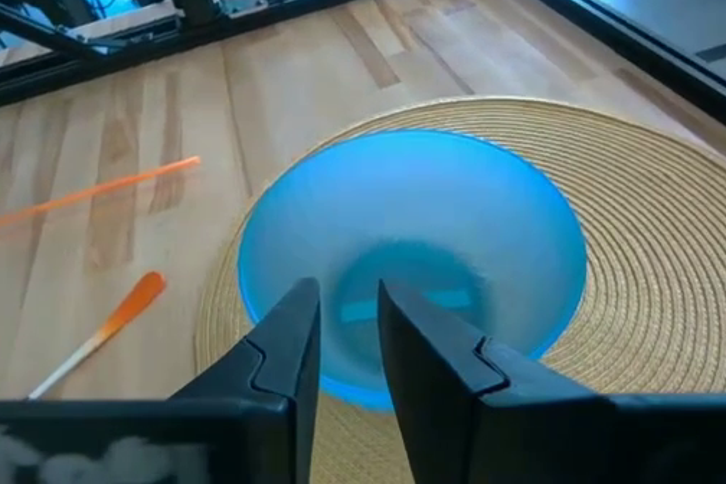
Which way is the round woven placemat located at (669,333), left or right of the gripper jaws? Answer: It's right for the round woven placemat.
How far left or right should I steer the arm to line up with the light blue bowl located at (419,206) in centimetres? Answer: 5.9 centimeters to the right, more or less.
From the wrist camera view, is the thin orange utensil located at (150,285) on the gripper's left side? (Y/N) Answer: Y
How far must the jaws travel forward to reach the level of the thin orange utensil located at (150,285) in centimetres? Answer: 20.8 centimeters forward.
Distance from the jaw tips to the round woven placemat along the approach axis in centimetres? Answer: 11.7 centimeters or so.
Looking through the wrist camera, do I go up or down to face the round woven placemat head-on? Answer: Down from the camera's view.
